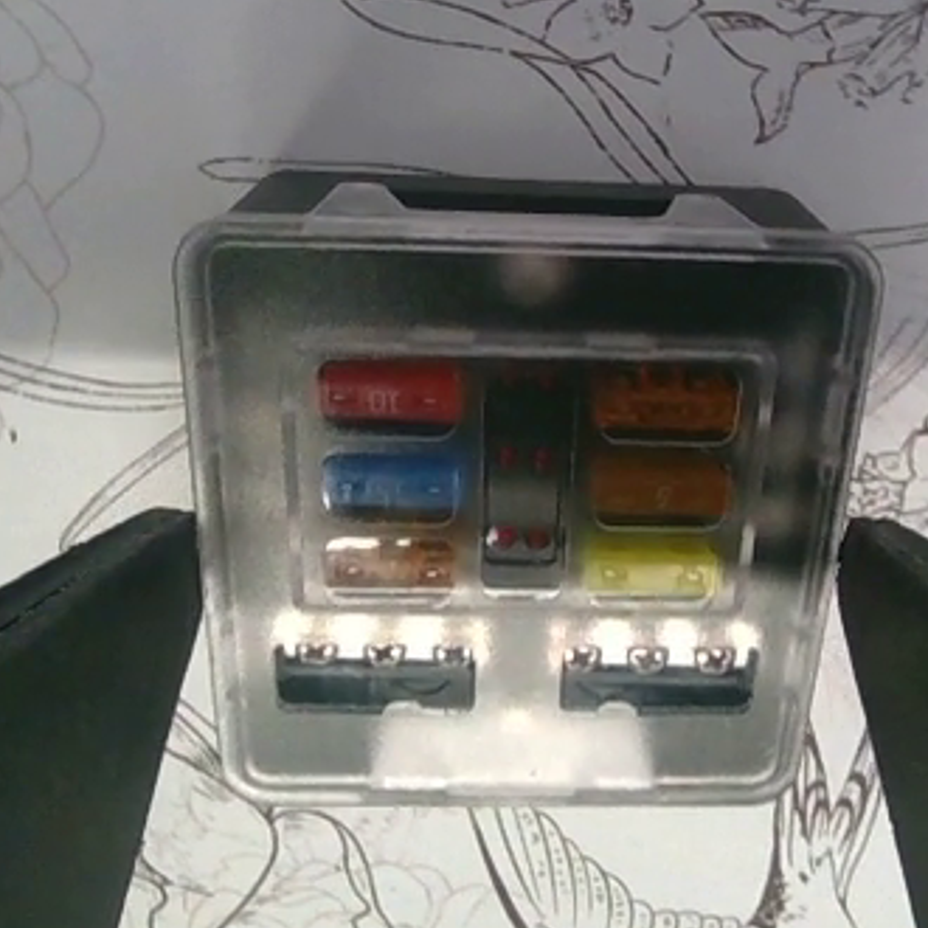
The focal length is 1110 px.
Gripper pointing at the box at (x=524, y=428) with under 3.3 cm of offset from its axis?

yes

